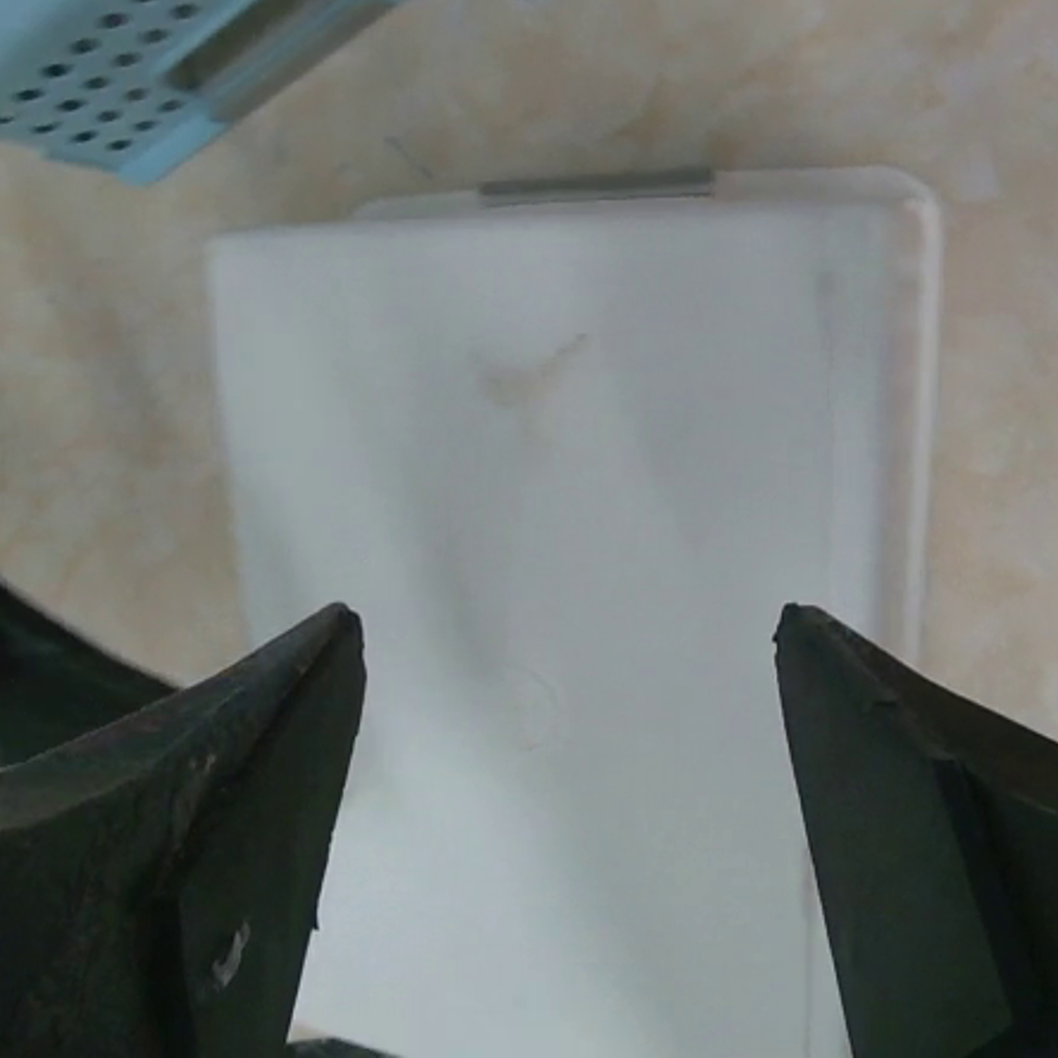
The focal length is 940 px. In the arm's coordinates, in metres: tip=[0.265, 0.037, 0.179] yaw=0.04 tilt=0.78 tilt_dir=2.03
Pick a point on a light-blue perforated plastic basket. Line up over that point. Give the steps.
Light-blue perforated plastic basket: pixel (91, 39)
Spot straight below the gripper: (711, 519)
Gap right in the image ≈ -0.205 m
Gap up in the image ≈ 0.132 m
Image right, in the arm's axes = (cos(yaw), sin(yaw)) = (cos(0.04), sin(0.04)) = (0.999, 0.040)
Image up, in the arm's axes = (-sin(yaw), cos(yaw)) = (-0.040, 0.999)
Move = gap right × image right + gap up × image up = -0.205 × (0.999, 0.040) + 0.132 × (-0.040, 0.999) = (-0.210, 0.124) m
New position = tip + move = (0.265, 0.037) + (-0.210, 0.124) = (0.055, 0.161) m
Length of the move = √((-0.210)² + 0.124²) = 0.244 m
Already lined up (within 0.02 m)? 0.244 ≥ 0.02, so no
